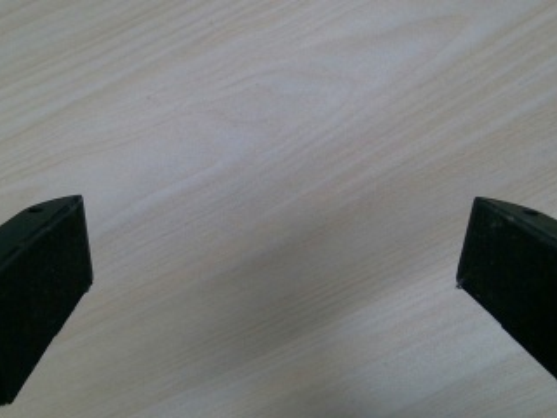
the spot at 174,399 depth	15.3 centimetres
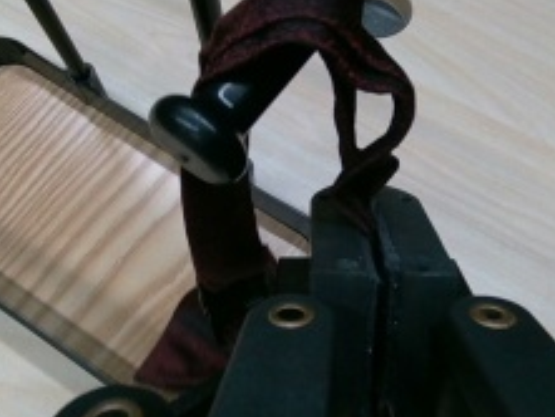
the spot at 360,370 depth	8.3 centimetres
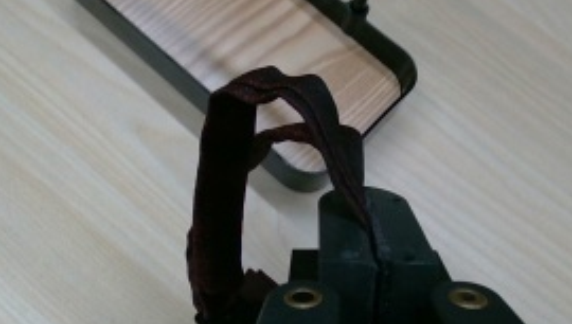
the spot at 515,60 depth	30.9 centimetres
